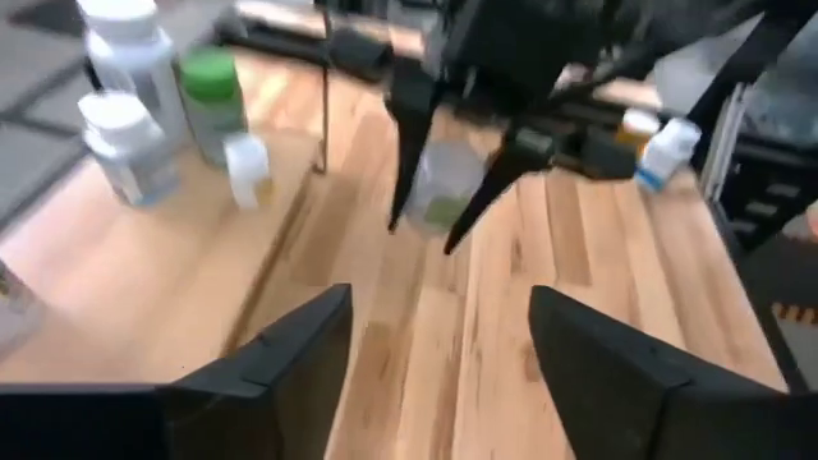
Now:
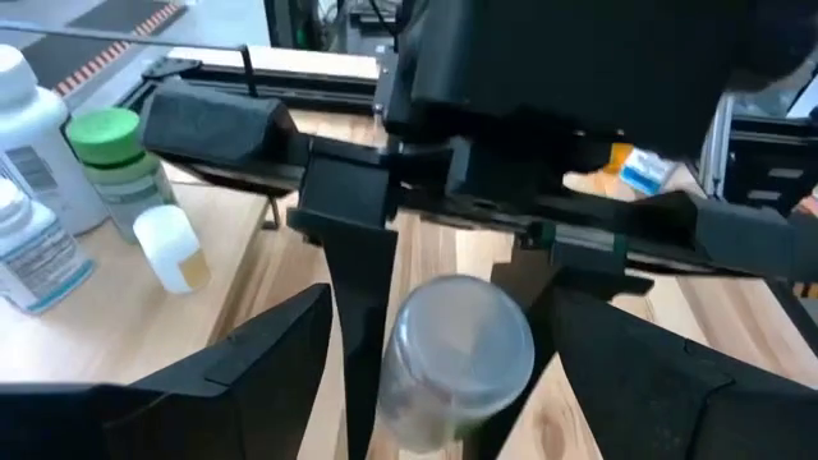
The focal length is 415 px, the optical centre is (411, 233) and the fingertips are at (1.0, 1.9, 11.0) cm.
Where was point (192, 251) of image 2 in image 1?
[264, 176]
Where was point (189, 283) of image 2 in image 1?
[259, 202]
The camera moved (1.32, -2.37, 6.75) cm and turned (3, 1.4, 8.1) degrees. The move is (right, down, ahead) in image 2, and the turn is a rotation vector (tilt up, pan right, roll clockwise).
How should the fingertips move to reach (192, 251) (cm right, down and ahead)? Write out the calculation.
In image 1: (264, 176)
Lens distortion: small
Corrected for the turn = (264, 176) rotated by (-3, -1.4, -8.1) degrees = (248, 220)
Parallax in x = 248 - 192 = 56 px
Pixels from centre = 248 - 411 = -163 px
Depth = (focal length · move right - pixels from centre · move ahead) / parallax = (415 · 1.32 - (-163) · 6.75) / 56 = (547.8 - (-1100.25)) / 56 = 1648.05 / 56 = 29.4 cm
Right of the camera = (x - centre x) · depth / focal length = (192 - 411) · 29.4 / 415 = -15.5 cm
Down from the camera = (y - centre y) · depth / focal length = (251 - 233) · 29.4 / 415 = 1.3 cm
From the fingertips = (right, down, depth) - fingertips = (-15.5, 1.3, 29.4) - (1.0, 1.9, 11.0) = (-16.5, -0.6, 18.4) cm
Between the fingers? no
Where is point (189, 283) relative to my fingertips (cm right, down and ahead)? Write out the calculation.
In image 1: (259, 202)
Lens distortion: small
Corrected for the turn = (259, 202) rotated by (-3, -1.4, -8.1) degrees = (246, 246)
Parallax in x = 246 - 189 = 57 px
Pixels from centre = 246 - 411 = -165 px
Depth = (focal length · move right - pixels from centre · move ahead) / parallax = (415 · 1.32 - (-165) · 6.75) / 57 = (547.8 - (-1113.75)) / 57 = 1661.55 / 57 = 29.1 cm
Right of the camera = (x - centre x) · depth / focal length = (189 - 411) · 29.1 / 415 = -15.6 cm
Down from the camera = (y - centre y) · depth / focal length = (283 - 233) · 29.1 / 415 = 3.5 cm
From the fingertips = (right, down, depth) - fingertips = (-15.6, 3.5, 29.1) - (1.0, 1.9, 11.0) = (-16.6, 1.6, 18.1) cm
Between the fingers? no
